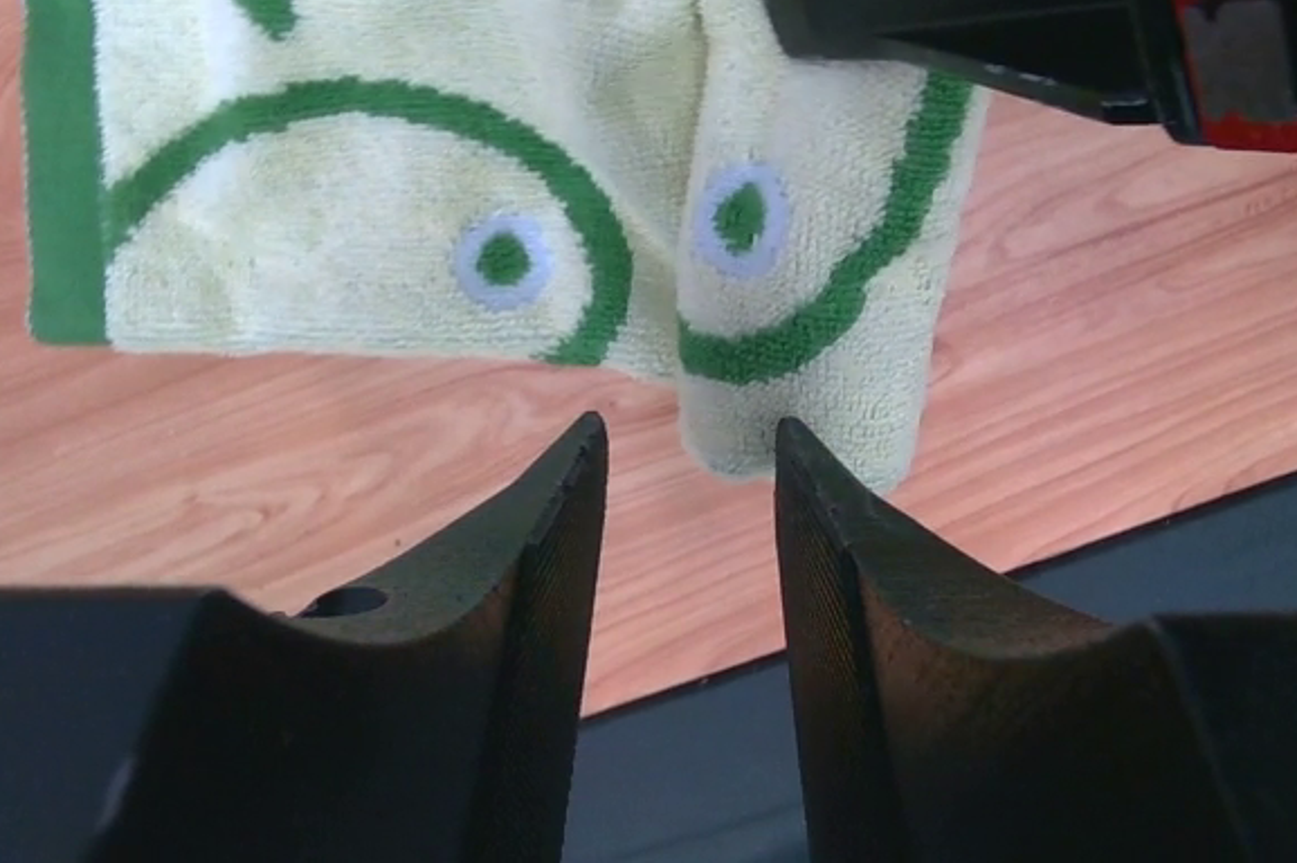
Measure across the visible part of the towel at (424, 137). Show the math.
True size ≈ 17.7 cm
Edge pixels: (28, 137), (976, 137)
Apparent size = 976 − 28 = 948 px
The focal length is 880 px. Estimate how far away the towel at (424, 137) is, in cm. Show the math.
Depth = focal length × true size ÷ apparent size = 880 × 17.7 ÷ 948 = 16.4 cm
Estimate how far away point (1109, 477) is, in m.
0.20
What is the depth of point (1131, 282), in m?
0.19
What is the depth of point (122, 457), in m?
0.21
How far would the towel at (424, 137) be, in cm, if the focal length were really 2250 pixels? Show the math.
Depth = focal length × true size ÷ apparent size = 2250 × 17.7 ÷ 948 = 42.0 cm
